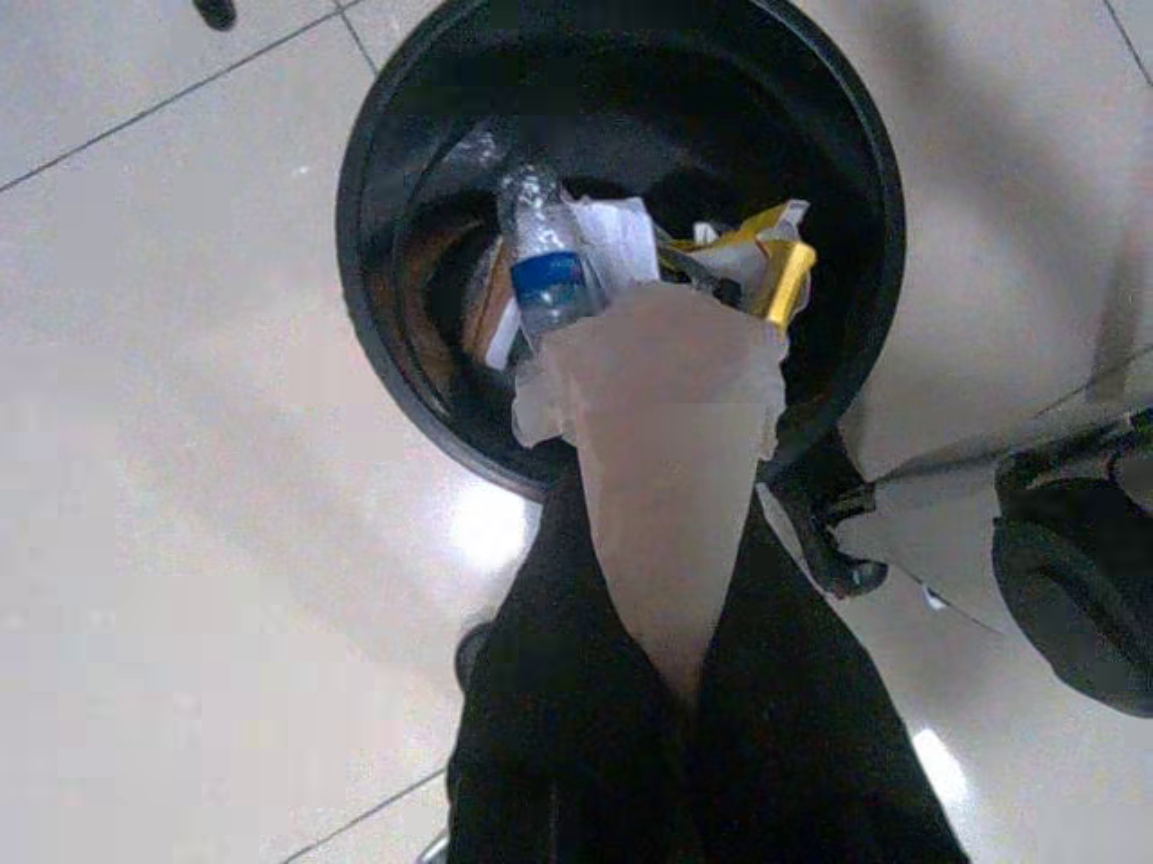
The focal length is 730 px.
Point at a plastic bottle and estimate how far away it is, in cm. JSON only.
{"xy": [553, 287], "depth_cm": 48.2}
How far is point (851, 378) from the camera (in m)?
0.344
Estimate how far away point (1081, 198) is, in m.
0.592
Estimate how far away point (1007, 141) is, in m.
0.591
